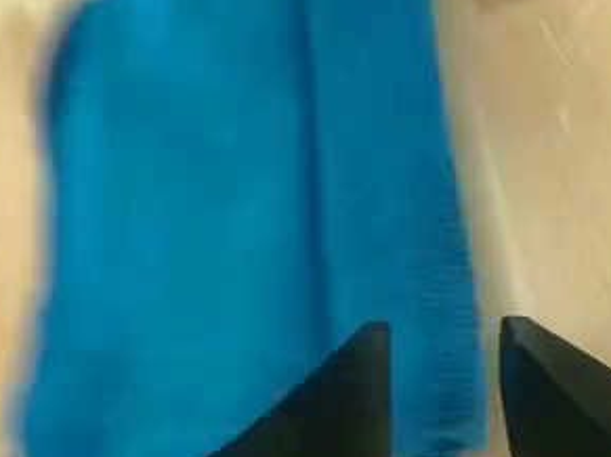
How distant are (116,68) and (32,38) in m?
0.052

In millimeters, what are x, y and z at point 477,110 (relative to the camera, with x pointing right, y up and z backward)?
(40, 27, -153)

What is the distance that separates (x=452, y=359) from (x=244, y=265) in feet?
0.187

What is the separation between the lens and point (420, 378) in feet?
0.462

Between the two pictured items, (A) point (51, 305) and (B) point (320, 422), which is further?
(A) point (51, 305)

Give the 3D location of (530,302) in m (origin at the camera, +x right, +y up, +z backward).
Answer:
(0.047, -0.016, -0.138)

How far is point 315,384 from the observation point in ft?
0.263

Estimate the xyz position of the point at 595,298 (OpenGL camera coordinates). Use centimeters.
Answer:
(5.9, -1.4, -13.2)

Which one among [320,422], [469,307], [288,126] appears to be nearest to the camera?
[320,422]

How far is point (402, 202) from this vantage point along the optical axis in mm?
152

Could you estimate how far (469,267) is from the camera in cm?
14.3

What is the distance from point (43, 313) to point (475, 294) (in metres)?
0.123

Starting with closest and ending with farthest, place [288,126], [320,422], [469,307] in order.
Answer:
[320,422]
[469,307]
[288,126]

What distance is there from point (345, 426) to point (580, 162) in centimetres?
9.5

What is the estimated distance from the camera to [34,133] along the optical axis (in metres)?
0.223

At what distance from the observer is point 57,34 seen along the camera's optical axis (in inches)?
8.68

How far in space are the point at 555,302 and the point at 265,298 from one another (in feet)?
0.219

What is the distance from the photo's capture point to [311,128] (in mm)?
168

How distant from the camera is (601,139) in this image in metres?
0.139

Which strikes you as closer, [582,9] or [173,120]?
[582,9]

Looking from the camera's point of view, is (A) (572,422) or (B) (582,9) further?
(B) (582,9)

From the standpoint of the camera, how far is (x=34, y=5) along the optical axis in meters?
0.238
